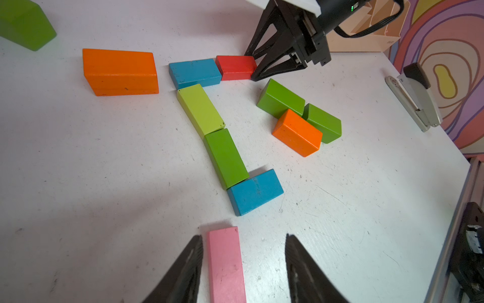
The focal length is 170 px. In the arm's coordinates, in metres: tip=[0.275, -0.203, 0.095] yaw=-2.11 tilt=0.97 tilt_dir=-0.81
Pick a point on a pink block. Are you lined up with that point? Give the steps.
Pink block: pixel (225, 262)
Where the gripper would land if lowered vertically: (215, 242)
Gap right in the picture ≈ 0.010 m
Gap up in the picture ≈ -0.015 m
Picture right, in the arm's axes = (cos(yaw), sin(yaw)) = (cos(-2.11), sin(-2.11)) = (-0.513, -0.858)
Picture up, in the arm's axes = (-sin(yaw), cos(yaw)) = (0.858, -0.513)
Move = gap right × picture right + gap up × picture up = 0.010 × (-0.513, -0.858) + (-0.015) × (0.858, -0.513) = (-0.018, -0.001) m
Goal = tip + move = (0.275, -0.203) + (-0.018, -0.001) = (0.257, -0.204) m
Distance to move = √((-0.018)² + (-0.001)²) = 0.018 m
Lined up (within 0.02 m)? 0.018 < 0.02, so yes
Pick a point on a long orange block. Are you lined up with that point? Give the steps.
Long orange block: pixel (119, 71)
Where the gripper would land if lowered vertically: (215, 242)
Gap right in the picture ≈ -0.108 m
Gap up in the picture ≈ 0.137 m
Picture right, in the arm's axes = (cos(yaw), sin(yaw)) = (cos(-2.11), sin(-2.11)) = (-0.513, -0.858)
Picture up, in the arm's axes = (-sin(yaw), cos(yaw)) = (0.858, -0.513)
Move = gap right × picture right + gap up × picture up = -0.108 × (-0.513, -0.858) + 0.137 × (0.858, -0.513) = (0.173, 0.022) m
Goal = tip + move = (0.275, -0.203) + (0.173, 0.022) = (0.448, -0.181) m
Distance to move = √(0.173² + 0.022²) = 0.174 m
Lined up (within 0.02 m)? 0.174 ≥ 0.02, so no
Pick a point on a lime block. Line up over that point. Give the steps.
Lime block: pixel (200, 110)
Where the gripper would land if lowered vertically: (215, 242)
Gap right in the picture ≈ -0.027 m
Gap up in the picture ≈ 0.127 m
Picture right, in the arm's axes = (cos(yaw), sin(yaw)) = (cos(-2.11), sin(-2.11)) = (-0.513, -0.858)
Picture up, in the arm's axes = (-sin(yaw), cos(yaw)) = (0.858, -0.513)
Move = gap right × picture right + gap up × picture up = -0.027 × (-0.513, -0.858) + 0.127 × (0.858, -0.513) = (0.123, -0.042) m
Goal = tip + move = (0.275, -0.203) + (0.123, -0.042) = (0.398, -0.245) m
Distance to move = √(0.123² + (-0.042)²) = 0.130 m
Lined up before the move (within 0.02 m)? 0.130 ≥ 0.02, so no
